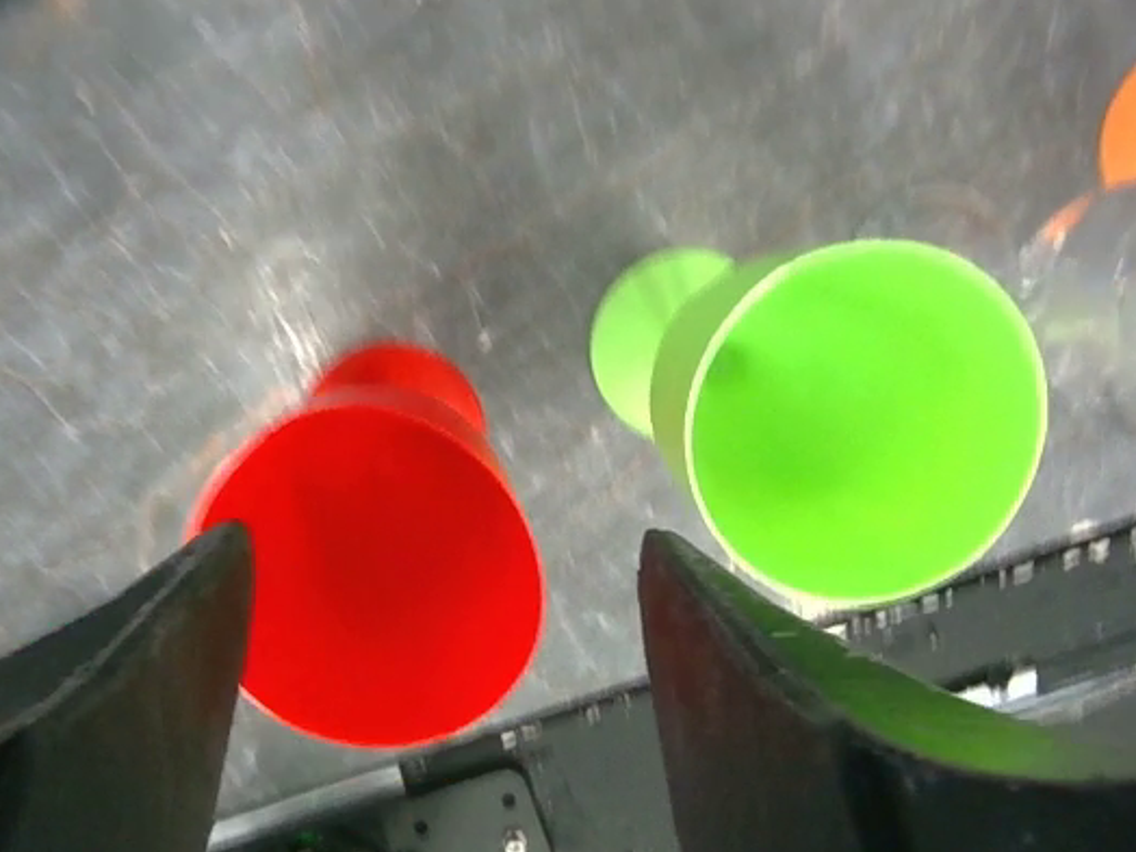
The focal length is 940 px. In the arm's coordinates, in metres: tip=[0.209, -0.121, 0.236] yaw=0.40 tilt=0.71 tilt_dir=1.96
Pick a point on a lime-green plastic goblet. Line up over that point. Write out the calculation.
Lime-green plastic goblet: pixel (859, 410)
Spot straight below the gripper: (450, 462)
Offset right in the picture ≈ 0.119 m
Offset up in the picture ≈ 0.003 m
Picture right, in the arm's axes = (cos(yaw), sin(yaw)) = (cos(0.40), sin(0.40)) = (0.921, 0.389)
Picture up, in the arm's axes = (-sin(yaw), cos(yaw)) = (-0.389, 0.921)
Move = offset right × picture right + offset up × picture up = 0.119 × (0.921, 0.389) + 0.003 × (-0.389, 0.921) = (0.108, 0.049) m
Target = tip + move = (0.209, -0.121) + (0.108, 0.049) = (0.317, -0.072) m
Distance to move = √(0.108² + 0.049²) = 0.119 m
Lined up already (within 0.02 m)? 0.119 ≥ 0.02, so no
